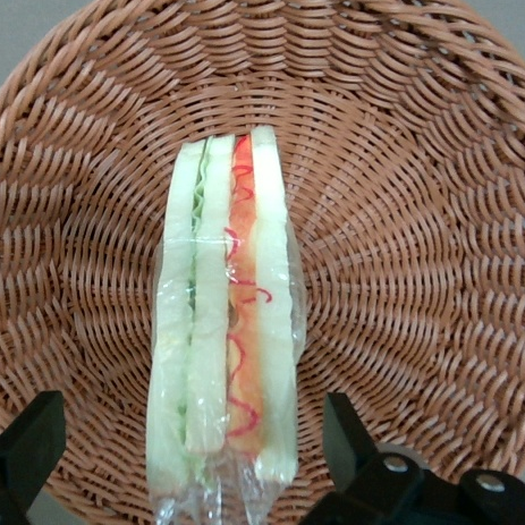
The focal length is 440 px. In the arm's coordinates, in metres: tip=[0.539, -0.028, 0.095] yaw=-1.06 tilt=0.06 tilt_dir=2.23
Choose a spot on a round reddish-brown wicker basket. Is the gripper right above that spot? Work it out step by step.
Round reddish-brown wicker basket: at (430, 242)
Going straight down, the gripper lands at: (197, 399)
Offset right in the picture ~ 0.112 m
Offset up in the picture ~ 0.047 m
Picture right, in the arm's axes = (cos(yaw), sin(yaw)) = (cos(-1.06), sin(-1.06)) = (0.489, -0.872)
Picture up, in the arm's axes = (-sin(yaw), cos(yaw)) = (0.872, 0.489)
Move = offset right * picture right + offset up * picture up = 0.112 * (0.489, -0.872) + 0.047 * (0.872, 0.489) = (0.096, -0.075) m
New position = tip + move = (0.539, -0.028) + (0.096, -0.075) = (0.635, -0.103) m
Length of the move = sqrt(0.096**2 + (-0.075)**2) = 0.122 m
Lined up (within 0.02 m)? 0.122 >= 0.02, so no
